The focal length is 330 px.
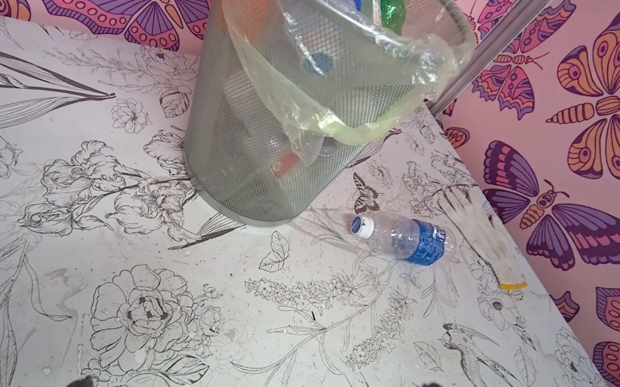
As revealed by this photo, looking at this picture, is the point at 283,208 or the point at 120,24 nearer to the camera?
the point at 283,208

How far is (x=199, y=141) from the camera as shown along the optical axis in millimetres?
400

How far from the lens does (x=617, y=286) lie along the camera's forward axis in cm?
68.3

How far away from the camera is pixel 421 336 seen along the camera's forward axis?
1.619ft

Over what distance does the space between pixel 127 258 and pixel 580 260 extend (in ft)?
2.674

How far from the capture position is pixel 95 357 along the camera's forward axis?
28.0 cm

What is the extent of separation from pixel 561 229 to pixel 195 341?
75.1 centimetres

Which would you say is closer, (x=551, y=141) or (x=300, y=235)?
(x=300, y=235)

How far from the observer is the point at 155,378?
0.970ft

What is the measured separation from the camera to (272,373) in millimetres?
357

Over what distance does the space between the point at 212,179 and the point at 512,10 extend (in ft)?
2.506

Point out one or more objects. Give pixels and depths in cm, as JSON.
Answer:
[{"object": "loose bag", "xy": [363, 94], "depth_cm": 27.9}]

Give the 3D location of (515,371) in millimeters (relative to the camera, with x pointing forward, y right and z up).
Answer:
(545, 306, -256)

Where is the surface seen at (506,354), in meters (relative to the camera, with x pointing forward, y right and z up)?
(0.557, 0.299, -0.237)

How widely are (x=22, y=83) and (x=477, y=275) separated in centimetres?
77.1

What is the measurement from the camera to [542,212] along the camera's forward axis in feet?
2.558

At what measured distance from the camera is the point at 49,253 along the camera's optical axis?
307 mm

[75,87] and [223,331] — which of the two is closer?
[223,331]
